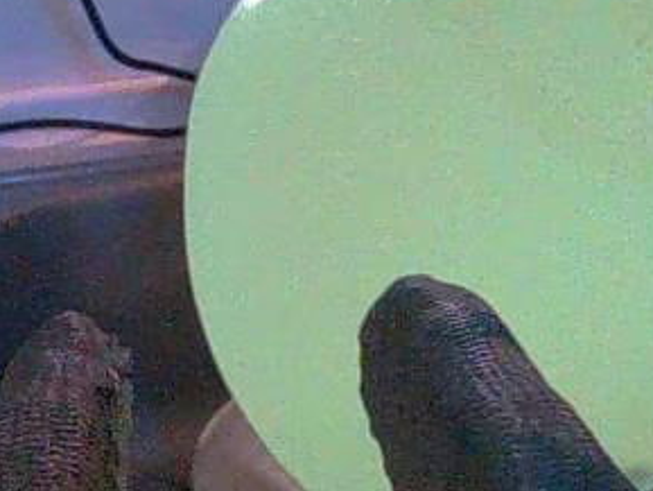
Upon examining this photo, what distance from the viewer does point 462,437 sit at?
7.8 centimetres

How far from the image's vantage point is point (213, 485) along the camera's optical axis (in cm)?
44.5

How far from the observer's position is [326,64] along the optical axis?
296mm

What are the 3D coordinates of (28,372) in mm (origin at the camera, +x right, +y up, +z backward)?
(-29, -12, -84)

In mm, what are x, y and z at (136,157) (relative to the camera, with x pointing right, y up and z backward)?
(-117, 53, -552)

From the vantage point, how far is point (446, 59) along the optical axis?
10.40 inches

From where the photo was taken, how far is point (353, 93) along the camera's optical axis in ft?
0.93

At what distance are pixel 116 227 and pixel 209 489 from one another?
6.35 inches

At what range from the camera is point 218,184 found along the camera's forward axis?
0.978 feet

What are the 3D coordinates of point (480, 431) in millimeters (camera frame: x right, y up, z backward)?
(12, -15, -77)

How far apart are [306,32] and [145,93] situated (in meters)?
0.30

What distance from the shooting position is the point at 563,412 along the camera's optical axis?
7.8 centimetres

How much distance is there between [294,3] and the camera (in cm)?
31.7

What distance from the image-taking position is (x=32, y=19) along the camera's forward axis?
1.815 ft
